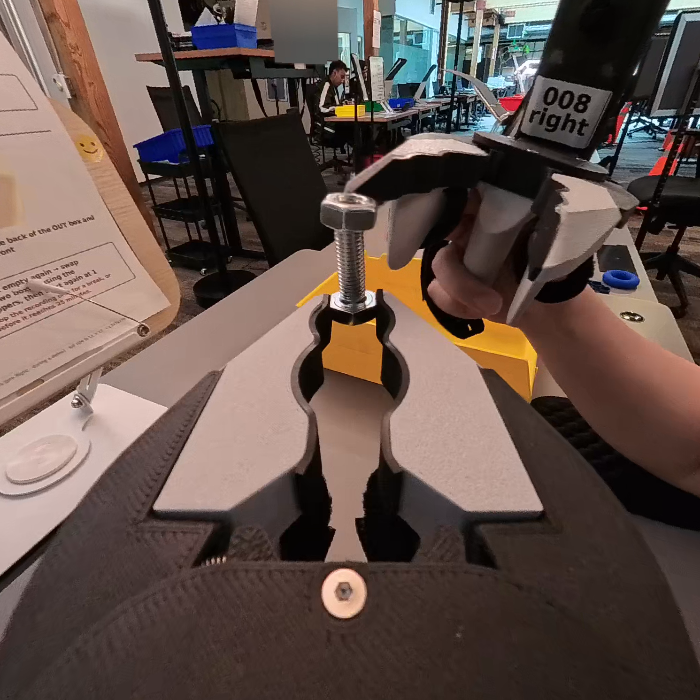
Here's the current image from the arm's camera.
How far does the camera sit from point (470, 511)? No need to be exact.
approx. 6 cm
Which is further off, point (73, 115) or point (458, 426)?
point (73, 115)
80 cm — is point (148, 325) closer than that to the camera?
yep
